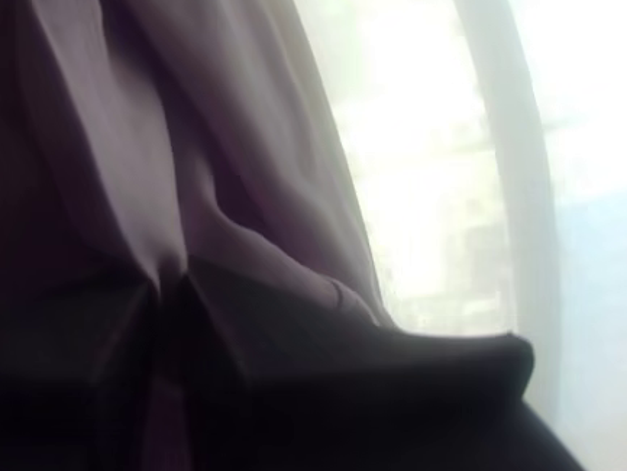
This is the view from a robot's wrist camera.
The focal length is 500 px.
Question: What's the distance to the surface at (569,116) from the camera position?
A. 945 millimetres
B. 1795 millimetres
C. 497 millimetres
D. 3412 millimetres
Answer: C

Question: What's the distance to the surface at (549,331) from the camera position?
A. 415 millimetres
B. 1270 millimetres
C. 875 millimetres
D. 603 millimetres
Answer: D

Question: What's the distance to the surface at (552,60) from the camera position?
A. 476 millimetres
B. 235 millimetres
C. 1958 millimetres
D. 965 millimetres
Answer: A

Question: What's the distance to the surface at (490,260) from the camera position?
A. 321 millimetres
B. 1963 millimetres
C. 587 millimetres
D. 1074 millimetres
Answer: C

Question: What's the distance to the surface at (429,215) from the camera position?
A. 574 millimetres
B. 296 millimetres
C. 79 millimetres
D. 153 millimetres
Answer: A

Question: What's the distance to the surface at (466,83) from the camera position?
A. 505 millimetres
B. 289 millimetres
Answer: A

